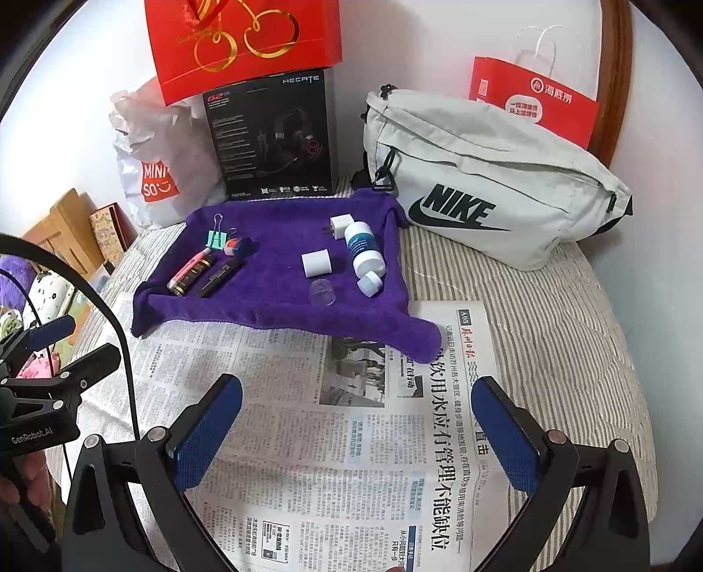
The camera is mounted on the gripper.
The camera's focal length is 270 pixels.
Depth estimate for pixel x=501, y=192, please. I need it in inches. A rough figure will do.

11 inches

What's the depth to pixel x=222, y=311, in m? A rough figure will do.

0.27 meters

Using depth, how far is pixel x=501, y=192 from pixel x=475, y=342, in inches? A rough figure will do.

7 inches

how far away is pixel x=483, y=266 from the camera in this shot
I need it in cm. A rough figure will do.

34 centimeters

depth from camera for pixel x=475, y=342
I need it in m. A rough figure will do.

0.26 meters

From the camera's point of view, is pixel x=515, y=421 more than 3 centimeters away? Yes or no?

yes

